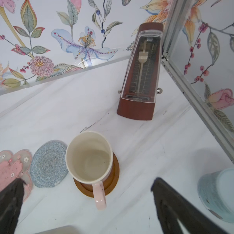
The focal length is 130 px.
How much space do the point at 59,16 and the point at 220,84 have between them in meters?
0.473

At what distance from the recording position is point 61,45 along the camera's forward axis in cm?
41.4

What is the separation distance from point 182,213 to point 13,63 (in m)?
0.555

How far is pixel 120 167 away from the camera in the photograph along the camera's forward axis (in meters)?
0.317

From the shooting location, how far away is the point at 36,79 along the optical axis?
0.465 meters

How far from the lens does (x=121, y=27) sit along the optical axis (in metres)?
0.444

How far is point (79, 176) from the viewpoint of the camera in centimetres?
21.7

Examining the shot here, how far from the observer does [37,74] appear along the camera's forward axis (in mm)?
452

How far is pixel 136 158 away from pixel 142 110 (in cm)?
10.9

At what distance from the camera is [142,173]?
0.314m

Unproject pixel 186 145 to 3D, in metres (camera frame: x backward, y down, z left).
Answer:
(-0.347, 0.061, -0.150)

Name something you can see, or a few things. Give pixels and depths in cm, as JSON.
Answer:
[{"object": "small white lidded jar", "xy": [232, 194], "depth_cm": 25.2}, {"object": "brown metronome", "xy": [140, 77], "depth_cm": 28.7}, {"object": "pink handle", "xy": [99, 195], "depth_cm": 20.5}]

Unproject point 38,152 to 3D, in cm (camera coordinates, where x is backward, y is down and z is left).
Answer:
(-31.5, 9.0, 20.8)

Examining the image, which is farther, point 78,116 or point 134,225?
point 78,116

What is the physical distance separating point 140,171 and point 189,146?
127mm

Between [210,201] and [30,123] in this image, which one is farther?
[30,123]

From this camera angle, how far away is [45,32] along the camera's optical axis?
14.33 inches

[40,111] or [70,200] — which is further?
[40,111]
